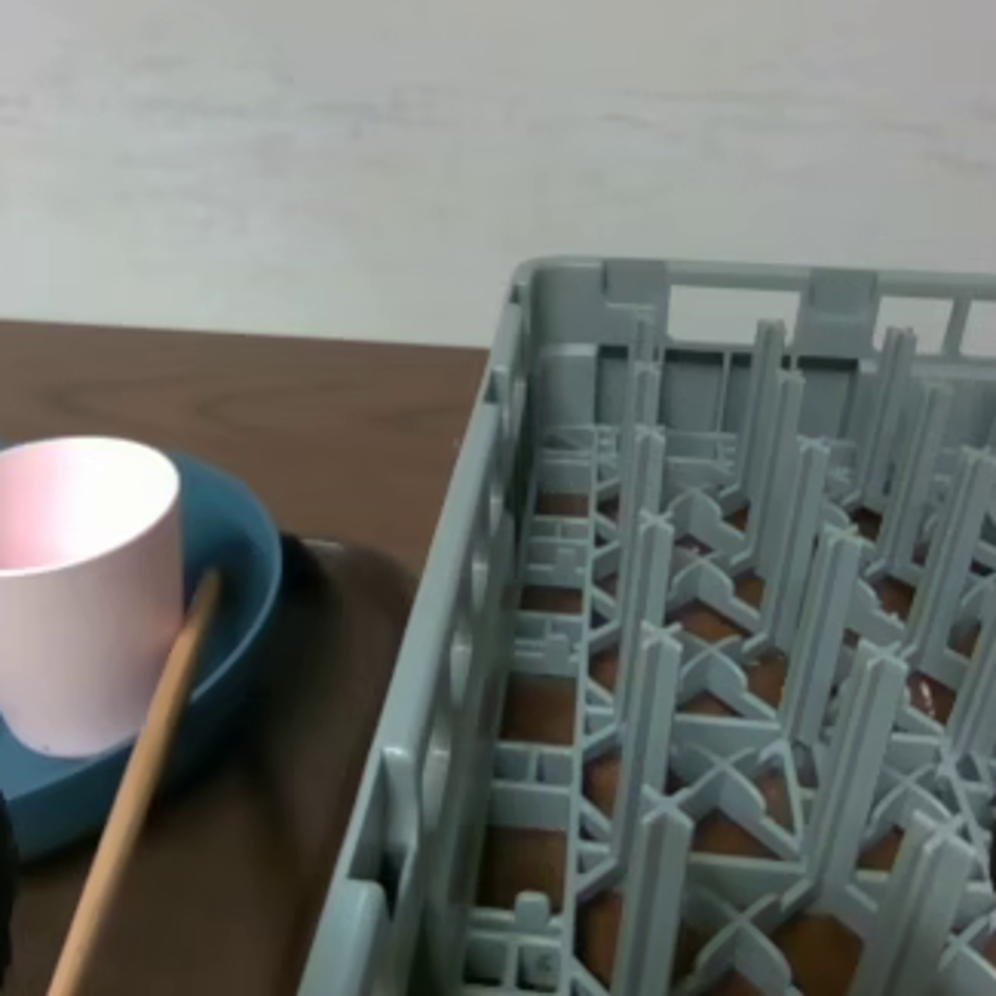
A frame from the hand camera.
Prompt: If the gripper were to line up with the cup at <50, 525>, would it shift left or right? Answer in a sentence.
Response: The lateral correction needed for the cup at <50, 525> is to the left.

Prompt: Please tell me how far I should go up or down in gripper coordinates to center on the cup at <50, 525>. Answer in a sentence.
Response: The up/down move of the end effector in its own frame that lines it up with the cup at <50, 525> is 3.0 inches down.

